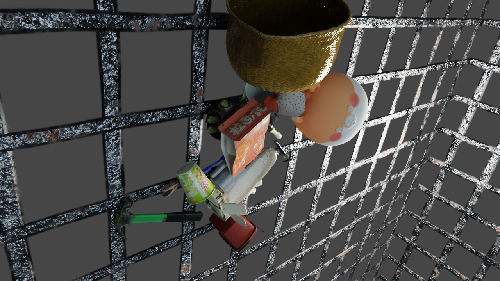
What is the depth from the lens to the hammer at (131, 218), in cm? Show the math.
Opposite edges: (117, 230), (200, 211)
Actual size across the line of sight ≈ 27.2 cm
Apparent size = √((200 - 117)² + (230 - 211)²) = 85 px
Focal length ≈ 360 px
Depth = focal length × actual size / apparent size = 360 × 27.2 / 85 = 115.2 cm
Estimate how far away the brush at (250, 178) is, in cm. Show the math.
Opposite edges: (274, 149), (229, 202)
Actual size across the line of sight ≈ 25.5 cm
Apparent size = √((274 - 229)² + (202 - 149)²) = 70 px
Depth = focal length × actual size / apparent size = 360 × 25.5 / 70 = 131.1 cm
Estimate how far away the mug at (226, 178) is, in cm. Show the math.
Opposite edges: (221, 191), (245, 167)
Actual size across the line of sight ≈ 11.2 cm
Apparent size = √((245 - 221)² + (191 - 167)²) = 34 px
Depth = focal length × actual size / apparent size = 360 × 11.2 / 34 = 118.6 cm
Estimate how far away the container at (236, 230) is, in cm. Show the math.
Opposite edges: (212, 214), (245, 246)
Actual size across the line of sight ≈ 17.3 cm
Apparent size = √((245 - 212)² + (246 - 214)²) = 46 px
Depth = focal length × actual size / apparent size = 360 × 17.3 / 46 = 135.4 cm
